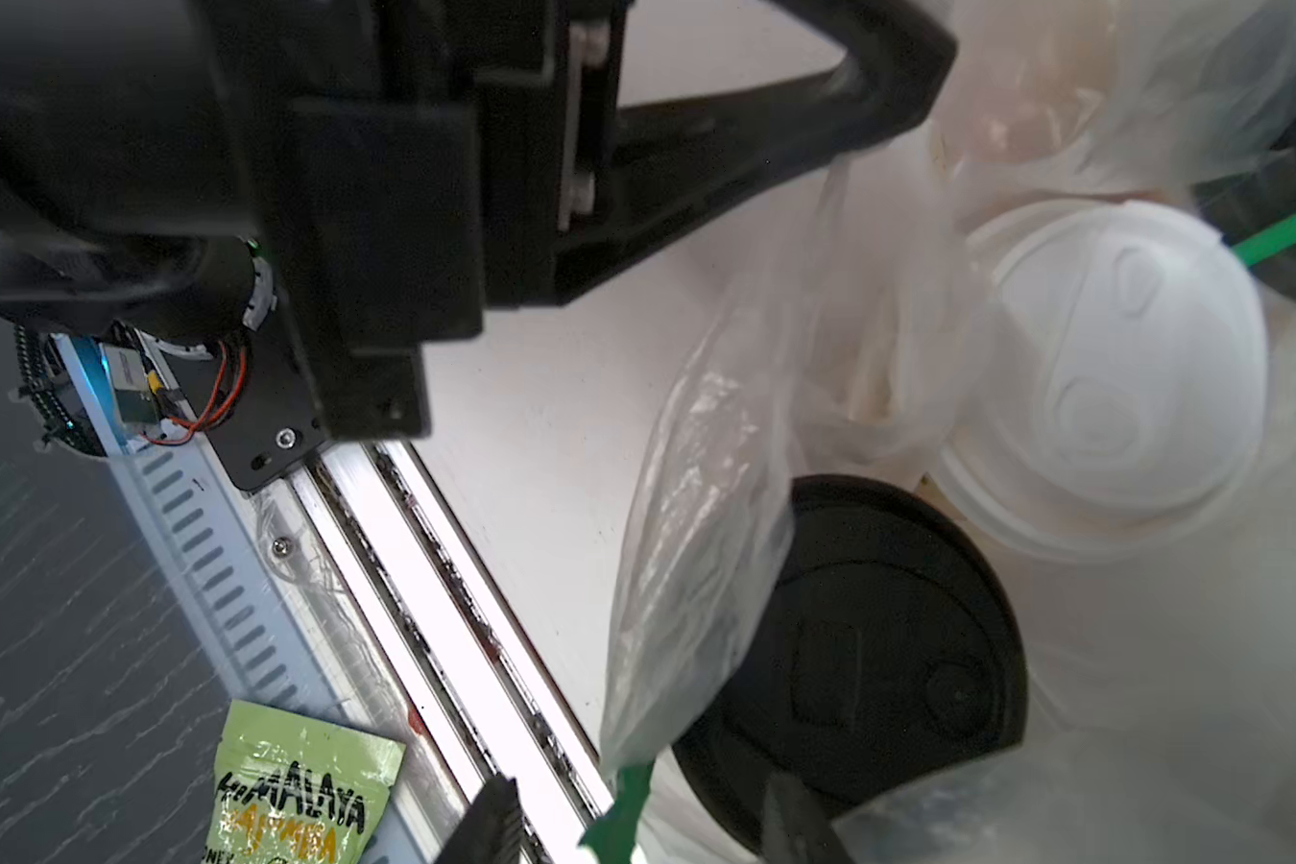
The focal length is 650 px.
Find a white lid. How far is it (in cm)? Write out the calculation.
Pixel: (1104, 445)
Endpoints: (992, 363), (1264, 404)
Size in pixels = sqrt((1264 - 992)**2 + (404 - 363)**2) = 275 px
Real size ~ 6.4 cm
Distance = focal length * real size / size in pixels = 650 * 6.4 / 275 = 15.1 cm
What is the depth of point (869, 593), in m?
0.149
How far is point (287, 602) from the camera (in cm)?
32.5
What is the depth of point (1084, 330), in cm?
15.7
